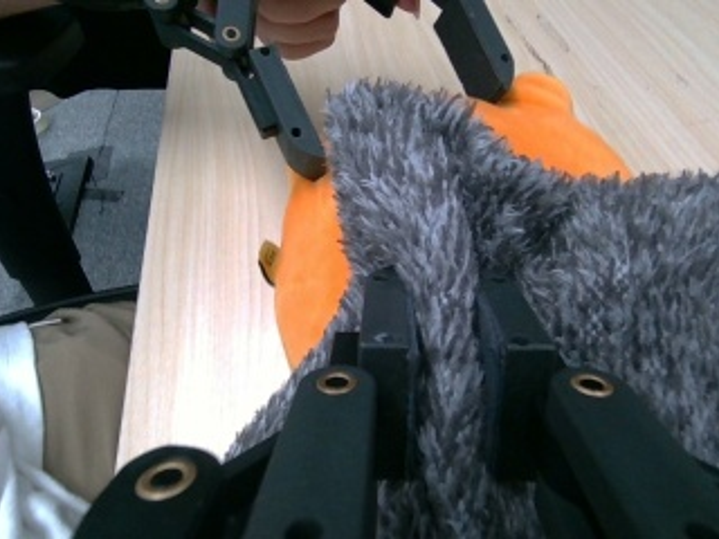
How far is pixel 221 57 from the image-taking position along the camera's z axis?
6.22 inches

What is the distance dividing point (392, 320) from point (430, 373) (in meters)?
0.01

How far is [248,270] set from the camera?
24.6 cm

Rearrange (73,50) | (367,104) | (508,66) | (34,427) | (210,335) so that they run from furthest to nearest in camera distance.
(73,50) > (34,427) > (210,335) > (508,66) > (367,104)

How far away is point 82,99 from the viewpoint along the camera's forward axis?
159.0 centimetres

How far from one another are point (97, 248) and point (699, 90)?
122.3cm

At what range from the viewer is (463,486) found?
0.07m

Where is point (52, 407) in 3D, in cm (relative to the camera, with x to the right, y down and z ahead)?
(-17.7, 8.0, 29.0)

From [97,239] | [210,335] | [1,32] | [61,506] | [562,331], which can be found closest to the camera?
[562,331]

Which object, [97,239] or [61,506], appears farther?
[97,239]

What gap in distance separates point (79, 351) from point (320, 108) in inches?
8.48

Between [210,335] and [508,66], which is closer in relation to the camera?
[508,66]

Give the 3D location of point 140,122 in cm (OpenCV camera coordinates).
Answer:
(-64.9, -43.8, 148.3)

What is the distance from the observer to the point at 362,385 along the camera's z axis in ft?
0.22

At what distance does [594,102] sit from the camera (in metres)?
0.30

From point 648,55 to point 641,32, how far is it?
0.03 meters

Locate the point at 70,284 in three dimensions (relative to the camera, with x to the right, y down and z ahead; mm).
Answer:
(-279, 14, 486)

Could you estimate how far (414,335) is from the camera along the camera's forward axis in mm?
78

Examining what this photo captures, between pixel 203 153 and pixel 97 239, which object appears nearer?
pixel 203 153

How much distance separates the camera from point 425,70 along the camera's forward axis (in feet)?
1.11

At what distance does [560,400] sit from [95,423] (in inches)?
11.73

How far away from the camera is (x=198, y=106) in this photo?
337 mm

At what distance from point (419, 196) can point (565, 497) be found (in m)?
0.06
